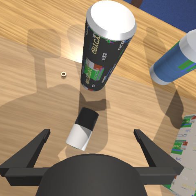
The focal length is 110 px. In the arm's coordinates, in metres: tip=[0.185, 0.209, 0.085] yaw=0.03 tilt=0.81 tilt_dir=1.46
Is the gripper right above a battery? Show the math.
Battery: at (82, 129)
Where the gripper would land if lowered straight down: (88, 131)
Offset right in the image ≈ -0.009 m
Offset up in the image ≈ 0.004 m
Image right, in the arm's axes = (cos(yaw), sin(yaw)) = (cos(0.03), sin(0.03)) = (1.000, 0.030)
Image up, in the arm's axes = (-sin(yaw), cos(yaw)) = (-0.030, 1.000)
Move = offset right × image right + offset up × image up = -0.009 × (1.000, 0.030) + 0.004 × (-0.030, 1.000) = (-0.009, 0.004) m
Goal = tip + move = (0.185, 0.209) + (-0.009, 0.004) = (0.176, 0.213) m
Distance to move = √((-0.009)² + 0.004²) = 0.010 m
Lined up (within 0.02 m)? 0.010 < 0.02, so yes
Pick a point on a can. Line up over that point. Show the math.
Can: at (105, 41)
Where the gripper would land if lowered straight down: (88, 131)
Offset right in the image ≈ 0.004 m
Offset up in the image ≈ 0.080 m
Image right, in the arm's axes = (cos(yaw), sin(yaw)) = (cos(0.03), sin(0.03)) = (1.000, 0.030)
Image up, in the arm's axes = (-sin(yaw), cos(yaw)) = (-0.030, 1.000)
Move = offset right × image right + offset up × image up = 0.004 × (1.000, 0.030) + 0.080 × (-0.030, 1.000) = (0.002, 0.080) m
Goal = tip + move = (0.185, 0.209) + (0.002, 0.080) = (0.187, 0.289) m
Distance to move = √(0.002² + 0.080²) = 0.080 m
Lined up before moving (within 0.02 m)? 0.080 ≥ 0.02, so no
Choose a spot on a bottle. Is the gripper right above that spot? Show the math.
Bottle: at (190, 52)
Where the gripper would land if lowered straight down: (88, 131)
Offset right in the image ≈ 0.158 m
Offset up in the image ≈ 0.121 m
Image right, in the arm's axes = (cos(yaw), sin(yaw)) = (cos(0.03), sin(0.03)) = (1.000, 0.030)
Image up, in the arm's axes = (-sin(yaw), cos(yaw)) = (-0.030, 1.000)
Move = offset right × image right + offset up × image up = 0.158 × (1.000, 0.030) + 0.121 × (-0.030, 1.000) = (0.154, 0.126) m
Goal = tip + move = (0.185, 0.209) + (0.154, 0.126) = (0.339, 0.335) m
Distance to move = √(0.154² + 0.126²) = 0.199 m
Lined up (within 0.02 m)? 0.199 ≥ 0.02, so no
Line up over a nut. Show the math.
Nut: at (63, 75)
Where the gripper would land if lowered straight down: (88, 131)
Offset right in the image ≈ -0.049 m
Offset up in the image ≈ 0.109 m
Image right, in the arm's axes = (cos(yaw), sin(yaw)) = (cos(0.03), sin(0.03)) = (1.000, 0.030)
Image up, in the arm's axes = (-sin(yaw), cos(yaw)) = (-0.030, 1.000)
Move = offset right × image right + offset up × image up = -0.049 × (1.000, 0.030) + 0.109 × (-0.030, 1.000) = (-0.052, 0.108) m
Goal = tip + move = (0.185, 0.209) + (-0.052, 0.108) = (0.133, 0.317) m
Distance to move = √((-0.052)² + 0.108²) = 0.120 m
Lined up before moving (within 0.02 m)? 0.120 ≥ 0.02, so no
